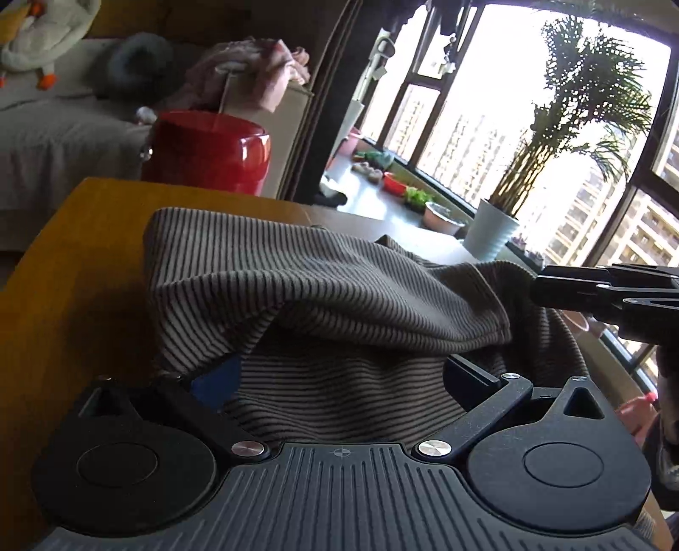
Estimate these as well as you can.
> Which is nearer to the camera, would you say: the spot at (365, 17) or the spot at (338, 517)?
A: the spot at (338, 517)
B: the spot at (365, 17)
A
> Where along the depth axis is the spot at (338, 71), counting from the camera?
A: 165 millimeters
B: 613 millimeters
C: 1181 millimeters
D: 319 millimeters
C
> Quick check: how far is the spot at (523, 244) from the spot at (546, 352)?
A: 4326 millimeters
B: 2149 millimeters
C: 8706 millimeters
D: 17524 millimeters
B
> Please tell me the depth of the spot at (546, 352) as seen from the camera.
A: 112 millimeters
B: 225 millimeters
B
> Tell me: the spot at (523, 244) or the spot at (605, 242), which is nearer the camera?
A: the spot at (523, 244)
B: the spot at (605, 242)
B
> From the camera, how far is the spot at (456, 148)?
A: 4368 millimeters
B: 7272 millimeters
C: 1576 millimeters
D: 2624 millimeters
D
